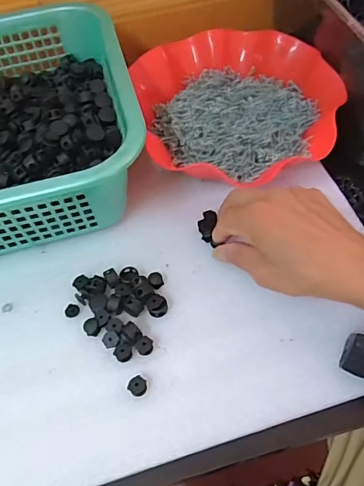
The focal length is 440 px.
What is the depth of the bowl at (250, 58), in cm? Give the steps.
Edges: (137, 99), (347, 99)
Physical size ≈ 22.2 cm
Size in the image = 347 − 137 = 210 px
Depth = focal length × physical size / size in the image = 440 × 22.2 / 210 = 46.5 cm
